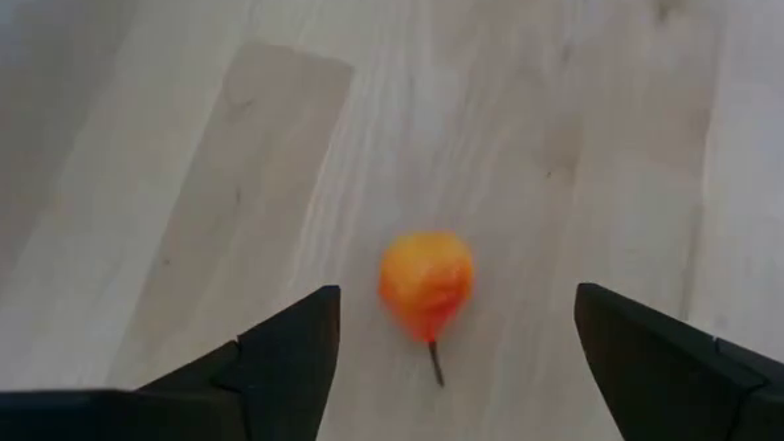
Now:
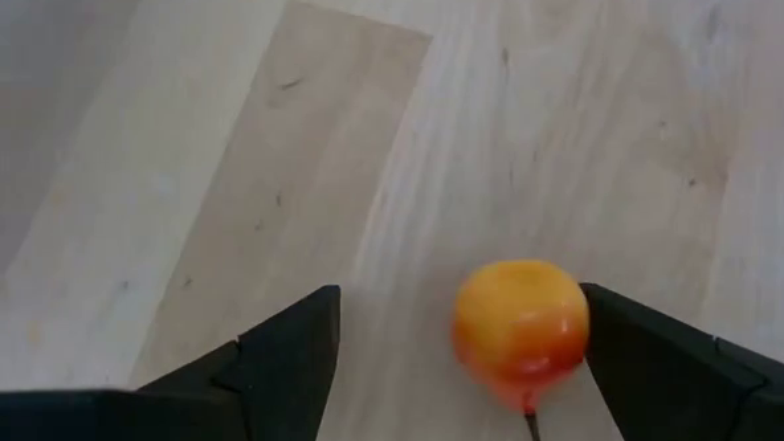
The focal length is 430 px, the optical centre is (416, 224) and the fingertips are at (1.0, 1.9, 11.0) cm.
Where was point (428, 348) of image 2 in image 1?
[356, 305]
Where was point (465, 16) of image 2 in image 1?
[381, 51]
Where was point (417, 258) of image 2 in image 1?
[346, 238]
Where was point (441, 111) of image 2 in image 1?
[363, 125]
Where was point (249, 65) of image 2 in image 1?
[212, 89]
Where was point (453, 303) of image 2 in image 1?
[374, 270]
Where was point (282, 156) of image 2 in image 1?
[239, 162]
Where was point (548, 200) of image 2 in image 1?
[445, 189]
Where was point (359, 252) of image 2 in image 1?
[301, 238]
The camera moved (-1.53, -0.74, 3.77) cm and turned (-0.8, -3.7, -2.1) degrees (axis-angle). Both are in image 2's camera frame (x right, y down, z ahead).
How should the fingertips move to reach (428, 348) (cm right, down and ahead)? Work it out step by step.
Same point in image 1: (356, 305)
Lens distortion: small
Corrected for the turn = (356, 305) rotated by (0.8, 3.7, 2.1) degrees = (381, 297)
Disparity in y = 297 - 348 = -51 px
Pixels from centre = 297 - 224 = 73 px
Depth = (focal length * move down - pixels from centre * move ahead) / disparity = (430 * (-0.74) - 73 * 3.77) / (-51) = (-318.2 - 275.21) / (-51) = -593.41 / (-51) = 11.6 cm
Right of the camera = (x - centre x) * depth / focal length = (428 - 416) * 11.6 / 430 = 0.3 cm
Down from the camera = (y - centre y) * depth / focal length = (348 - 224) * 11.6 / 430 = 3.3 cm
Offset = (right, down, depth) - fingertips = (0.3, 3.3, 11.6) - (1.0, 1.9, 11.0) = (-0.7, 1.4, 0.6) cm
Between the fingers? maybe
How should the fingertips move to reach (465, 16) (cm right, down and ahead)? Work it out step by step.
Same point in image 1: (381, 51)
Lens distortion: small
Corrected for the turn = (381, 51) rotated by (0.8, 3.7, 2.1) degrees = (415, 44)
Disparity in x = 415 - 465 = -50 px
Pixels from centre = 415 - 416 = -1 px
Depth = (focal length * move right - pixels from centre * move ahead) / disparity = (430 * (-1.53) - (-1) * 3.77) / (-50) = (-657.9 - (-3.77)) / (-50) = -654.13 / (-50) = 13.1 cm
Right of the camera = (x - centre x) * depth / focal length = (465 - 416) * 13.1 / 430 = 1.5 cm
Down from the camera = (y - centre y) * depth / focal length = (16 - 224) * 13.1 / 430 = -6.3 cm
Offset = (right, down, depth) - fingertips = (1.5, -6.3, 13.1) - (1.0, 1.9, 11.0) = (0.5, -8.2, 2.1) cm
Between the fingers? no
